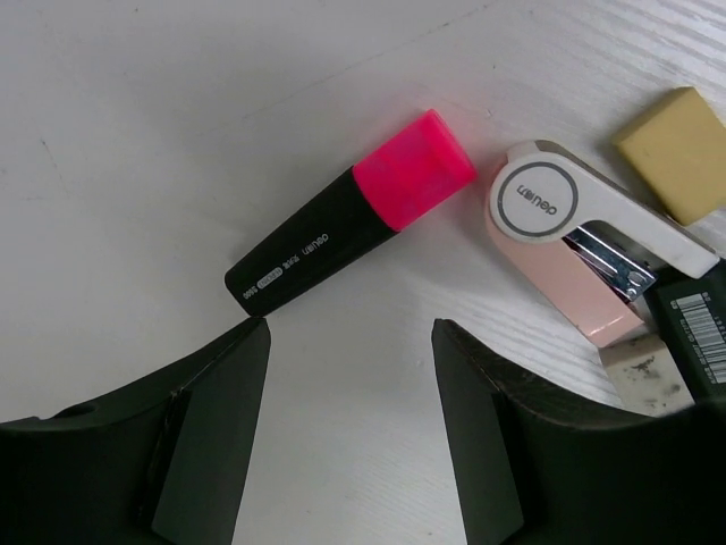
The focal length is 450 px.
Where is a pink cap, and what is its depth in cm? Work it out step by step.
Position in the image: (422, 165)
Edge pixels: (370, 202), (456, 141)
Size in the image = sqrt((456 - 370)^2 + (202 - 141)^2) = 105 px
Actual size: about 3.2 cm
Distance from the camera = focal length * actual size / size in the image = 450 * 3.2 / 105 = 13.7 cm
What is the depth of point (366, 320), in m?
0.180
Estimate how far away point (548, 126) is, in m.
0.136
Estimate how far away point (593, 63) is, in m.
0.127
